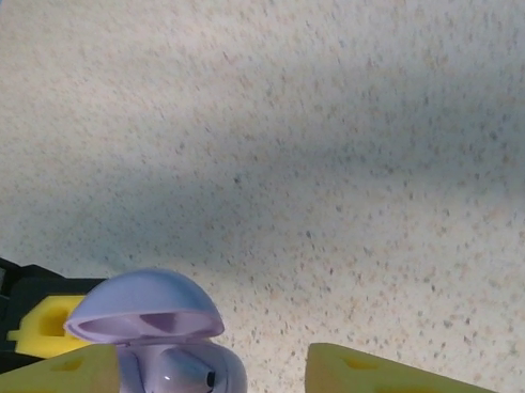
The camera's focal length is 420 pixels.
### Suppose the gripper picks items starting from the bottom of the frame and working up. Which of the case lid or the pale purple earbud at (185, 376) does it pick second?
The case lid

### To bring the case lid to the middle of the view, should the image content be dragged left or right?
Right

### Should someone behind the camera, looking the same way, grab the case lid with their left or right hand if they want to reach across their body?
Right

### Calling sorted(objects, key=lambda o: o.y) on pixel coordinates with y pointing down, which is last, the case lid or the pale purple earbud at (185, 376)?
The pale purple earbud

